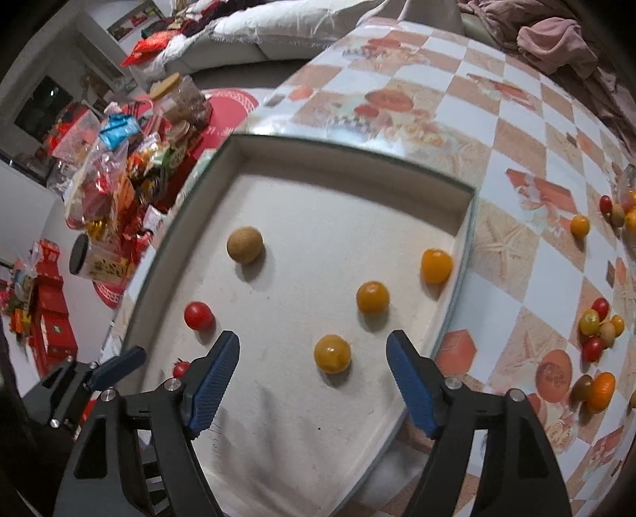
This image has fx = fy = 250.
**Let me know the depth of the spot at pixel (145,379). Report lengths in mm. A rough figure will do. Number only.**
185

**How far does the camera sit from the spot at pixel (238,434)? Report lengths in mm. A rough figure will do. Number only.**
151

**What depth does the camera see the spot at pixel (412,211) at? Report lengths in mm. A rough figure will do. Number only.**
167

**Depth estimate for the spot at pixel (225,157), please. Report lengths in mm. A rough figure will do. Number only.**
200

**how much farther is the spot at pixel (383,468) compared to the spot at pixel (481,422)
Report lengths in mm. A rough figure will do. Number only.**
69

**Please report the distance between the lens and the spot at pixel (305,110). Report lengths in mm. A rough figure will do. Number only.**
225

**Estimate the real-world distance between the spot at pixel (225,157) and the spot at pixel (481,422). Report lengths in mm. A rough figure will do. Number only.**
254

